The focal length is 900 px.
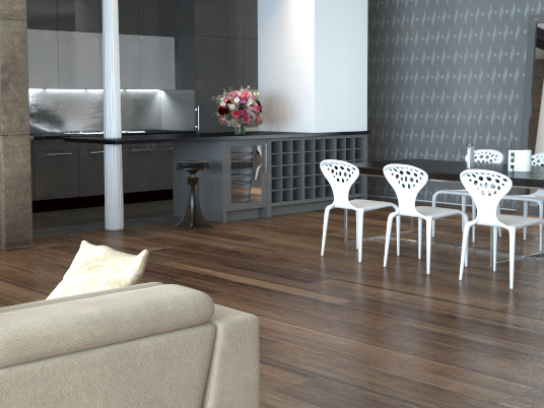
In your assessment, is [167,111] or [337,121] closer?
[337,121]

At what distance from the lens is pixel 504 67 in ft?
34.8

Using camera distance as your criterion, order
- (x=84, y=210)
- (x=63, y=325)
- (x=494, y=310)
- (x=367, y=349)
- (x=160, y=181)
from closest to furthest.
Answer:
(x=63, y=325) < (x=367, y=349) < (x=494, y=310) < (x=84, y=210) < (x=160, y=181)

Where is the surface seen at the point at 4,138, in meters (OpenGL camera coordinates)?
(-2.34, 0.58, -7.92)

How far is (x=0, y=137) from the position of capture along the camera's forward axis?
793cm

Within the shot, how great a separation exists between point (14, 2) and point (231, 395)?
5781 mm

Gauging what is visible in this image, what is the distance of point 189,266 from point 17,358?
4.70 meters

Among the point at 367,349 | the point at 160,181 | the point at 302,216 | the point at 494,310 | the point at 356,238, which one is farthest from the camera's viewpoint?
the point at 160,181

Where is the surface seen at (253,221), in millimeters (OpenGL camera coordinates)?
(-204, -192, -9832)

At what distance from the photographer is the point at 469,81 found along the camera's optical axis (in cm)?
1100

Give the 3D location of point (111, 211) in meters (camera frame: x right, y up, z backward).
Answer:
(-1.64, -0.08, -9.25)

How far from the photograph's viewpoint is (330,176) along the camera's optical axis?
7.53m

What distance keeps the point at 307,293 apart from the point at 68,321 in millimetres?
3652

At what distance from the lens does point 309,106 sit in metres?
10.5

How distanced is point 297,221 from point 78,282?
21.3 feet

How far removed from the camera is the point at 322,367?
449 centimetres

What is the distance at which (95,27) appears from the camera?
11.5m

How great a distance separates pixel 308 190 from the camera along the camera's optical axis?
1074 cm

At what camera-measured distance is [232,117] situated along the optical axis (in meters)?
10.1

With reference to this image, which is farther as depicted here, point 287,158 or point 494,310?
point 287,158

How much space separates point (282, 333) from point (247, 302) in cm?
81

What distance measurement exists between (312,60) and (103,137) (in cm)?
263

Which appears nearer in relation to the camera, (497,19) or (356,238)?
(356,238)
